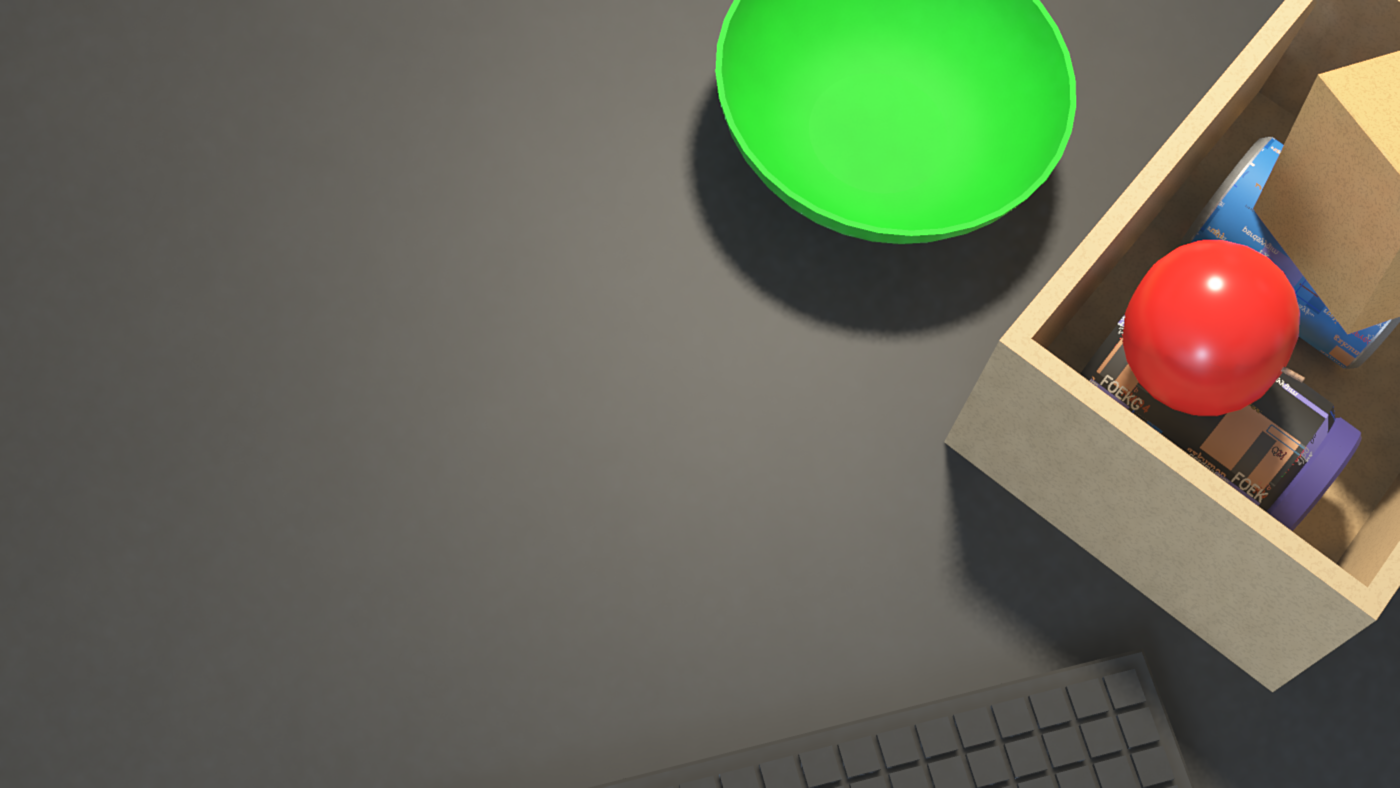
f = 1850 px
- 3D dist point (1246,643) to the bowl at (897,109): 0.34 m
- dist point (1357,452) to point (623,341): 0.38 m
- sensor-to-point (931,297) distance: 0.97 m
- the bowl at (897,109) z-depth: 1.01 m
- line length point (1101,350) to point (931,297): 0.11 m
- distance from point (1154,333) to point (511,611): 0.33 m
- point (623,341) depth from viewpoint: 0.94 m
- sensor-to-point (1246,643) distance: 0.88 m
